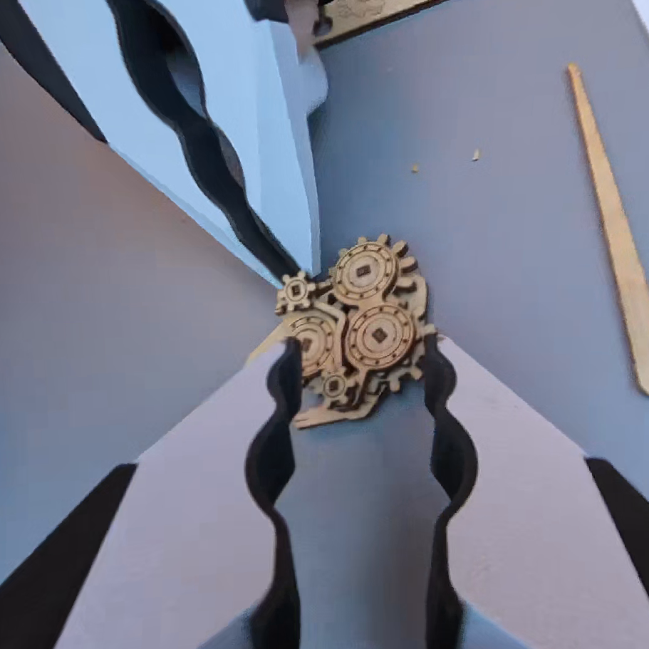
Distance of the spot at pixel (x=151, y=611) relative to the assembly at (x=361, y=325)?
[A] 192 mm
[B] 107 mm
B

Distance of the spot at pixel (x=18, y=263) relative to the spot at pixel (x=618, y=403)?
[A] 436 mm
[B] 241 mm
B

Distance of the spot at pixel (x=543, y=43) relative to the spot at pixel (x=348, y=174)?
[A] 39 mm
[B] 73 mm
B

Distance of the spot at pixel (x=296, y=234) relative to the spot at pixel (x=561, y=147)?
[A] 40 mm
[B] 83 mm
B

